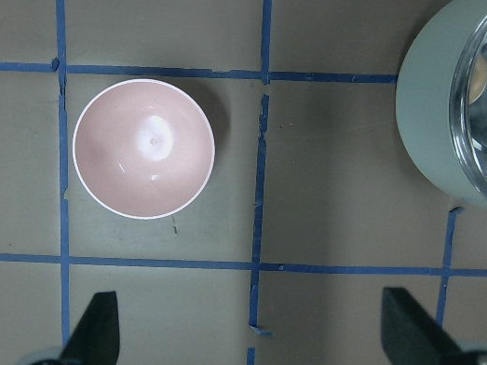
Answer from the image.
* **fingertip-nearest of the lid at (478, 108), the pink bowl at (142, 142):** the pink bowl
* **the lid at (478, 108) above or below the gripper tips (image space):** above
